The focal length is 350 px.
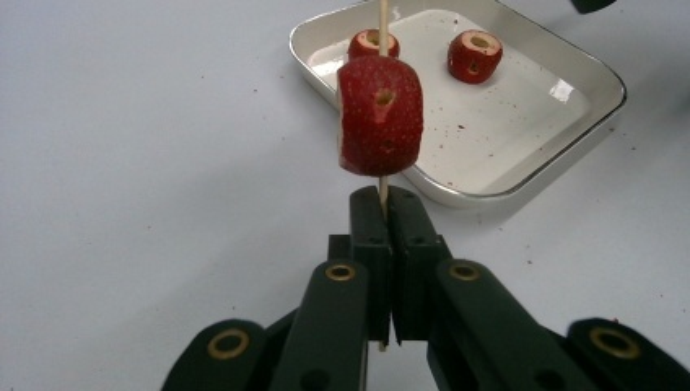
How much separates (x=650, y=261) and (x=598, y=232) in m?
0.02

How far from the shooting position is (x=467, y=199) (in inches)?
5.69

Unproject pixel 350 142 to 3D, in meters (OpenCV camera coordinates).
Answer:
(0.001, -0.012, 0.080)

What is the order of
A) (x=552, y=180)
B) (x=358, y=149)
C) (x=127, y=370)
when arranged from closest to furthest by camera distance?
(x=358, y=149) < (x=127, y=370) < (x=552, y=180)

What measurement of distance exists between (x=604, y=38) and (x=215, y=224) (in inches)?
11.81

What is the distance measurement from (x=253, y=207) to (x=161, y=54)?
125 mm

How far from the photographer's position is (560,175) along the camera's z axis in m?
0.18

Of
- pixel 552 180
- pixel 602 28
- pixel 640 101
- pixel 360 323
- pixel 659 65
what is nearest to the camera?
pixel 360 323

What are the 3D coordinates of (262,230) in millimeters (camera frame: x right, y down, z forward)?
(-35, 15, 148)

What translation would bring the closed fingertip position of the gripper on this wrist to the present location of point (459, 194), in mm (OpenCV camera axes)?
(37, -8, 29)

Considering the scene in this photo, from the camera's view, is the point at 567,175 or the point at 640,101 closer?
the point at 567,175

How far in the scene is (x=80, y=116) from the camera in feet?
0.58

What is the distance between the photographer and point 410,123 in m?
0.08

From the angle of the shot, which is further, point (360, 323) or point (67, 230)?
point (67, 230)

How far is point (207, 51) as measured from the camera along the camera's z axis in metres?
0.21

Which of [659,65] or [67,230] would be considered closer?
[67,230]

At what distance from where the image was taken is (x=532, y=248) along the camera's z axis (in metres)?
0.15

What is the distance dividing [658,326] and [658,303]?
0.01m

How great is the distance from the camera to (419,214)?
84 millimetres

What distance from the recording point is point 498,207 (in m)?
0.17

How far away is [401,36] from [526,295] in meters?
0.18

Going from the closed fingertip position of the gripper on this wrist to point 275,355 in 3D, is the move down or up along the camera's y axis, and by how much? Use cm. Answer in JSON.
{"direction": "down", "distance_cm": 1.9}

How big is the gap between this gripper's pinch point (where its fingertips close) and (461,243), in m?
0.06

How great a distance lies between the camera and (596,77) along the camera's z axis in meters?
0.21

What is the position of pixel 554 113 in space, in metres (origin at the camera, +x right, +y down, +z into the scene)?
(0.120, -0.048, 0.202)

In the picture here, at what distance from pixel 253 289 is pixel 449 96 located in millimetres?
148

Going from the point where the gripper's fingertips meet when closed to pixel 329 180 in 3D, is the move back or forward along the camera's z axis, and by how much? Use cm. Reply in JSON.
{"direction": "forward", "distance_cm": 5.2}
